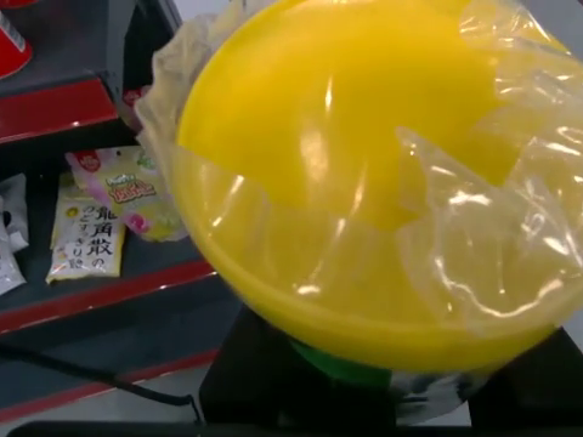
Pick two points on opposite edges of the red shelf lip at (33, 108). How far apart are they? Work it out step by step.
True size ~ 4.3 cm
Edges: (30, 92), (39, 135)
Size in the image = sqrt((39 - 30)**2 + (135 - 92)**2) = 44 px
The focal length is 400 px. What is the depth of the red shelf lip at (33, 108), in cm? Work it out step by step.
Distance = focal length * true size / size in the image = 400 * 4.3 / 44 = 39.1 cm
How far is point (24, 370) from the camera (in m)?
1.05
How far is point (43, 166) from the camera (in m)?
0.84
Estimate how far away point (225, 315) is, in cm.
110.0
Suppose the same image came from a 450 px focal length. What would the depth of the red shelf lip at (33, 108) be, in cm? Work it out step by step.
Distance = focal length * true size / size in the image = 450 * 4.3 / 44 = 44.0 cm
